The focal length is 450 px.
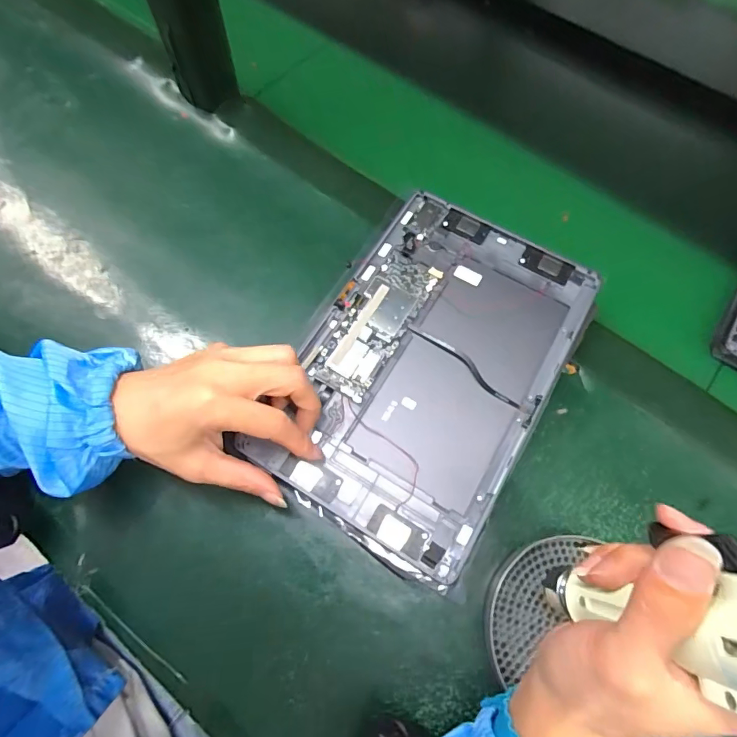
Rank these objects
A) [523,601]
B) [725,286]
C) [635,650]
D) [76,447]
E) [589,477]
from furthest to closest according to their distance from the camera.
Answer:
[725,286], [589,477], [523,601], [76,447], [635,650]

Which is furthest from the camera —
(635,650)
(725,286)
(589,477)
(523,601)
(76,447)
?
(725,286)

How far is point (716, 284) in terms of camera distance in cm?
37.2

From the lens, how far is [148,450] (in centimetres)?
26.1

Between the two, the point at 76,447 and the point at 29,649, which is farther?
the point at 29,649

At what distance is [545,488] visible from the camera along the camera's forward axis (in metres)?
0.32

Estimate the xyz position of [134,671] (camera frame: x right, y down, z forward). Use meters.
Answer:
(-0.204, 0.265, 0.391)

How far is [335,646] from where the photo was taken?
28.2 centimetres

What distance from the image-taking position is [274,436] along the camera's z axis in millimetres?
261

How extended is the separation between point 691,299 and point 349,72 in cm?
39.2

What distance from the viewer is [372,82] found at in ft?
1.53

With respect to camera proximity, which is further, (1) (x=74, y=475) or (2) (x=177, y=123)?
(2) (x=177, y=123)

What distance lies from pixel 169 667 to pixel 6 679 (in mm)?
94

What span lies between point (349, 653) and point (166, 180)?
42.2 cm

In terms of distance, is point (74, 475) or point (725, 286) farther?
point (725, 286)

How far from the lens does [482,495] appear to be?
29.1 centimetres

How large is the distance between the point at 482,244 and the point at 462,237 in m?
0.02

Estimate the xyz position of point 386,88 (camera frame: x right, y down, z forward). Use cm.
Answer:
(1.9, -29.3, 46.7)

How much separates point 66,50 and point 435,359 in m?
0.53

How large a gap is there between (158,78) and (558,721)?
595 millimetres

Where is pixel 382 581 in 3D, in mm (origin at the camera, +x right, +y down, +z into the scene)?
(9, 139, 292)

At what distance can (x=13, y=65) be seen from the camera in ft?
1.58

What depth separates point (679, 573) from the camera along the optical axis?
0.15 m
